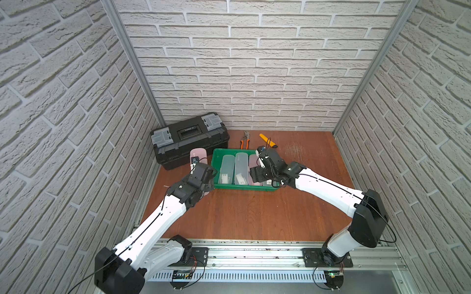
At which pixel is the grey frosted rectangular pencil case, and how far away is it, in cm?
(269, 182), 92.7 cm
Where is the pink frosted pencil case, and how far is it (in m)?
(202, 153), 0.830 m
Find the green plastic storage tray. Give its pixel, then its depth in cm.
(216, 154), 106.9 cm
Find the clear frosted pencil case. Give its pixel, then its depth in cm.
(225, 177), 98.5 cm
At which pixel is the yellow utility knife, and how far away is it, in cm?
(271, 143), 115.4 cm
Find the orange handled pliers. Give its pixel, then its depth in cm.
(247, 134), 120.5 cm
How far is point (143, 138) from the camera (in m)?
0.994
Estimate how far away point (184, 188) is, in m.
0.542
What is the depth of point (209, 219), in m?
0.862
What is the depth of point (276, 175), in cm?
61.6
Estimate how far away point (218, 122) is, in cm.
103.0
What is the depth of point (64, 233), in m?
0.556
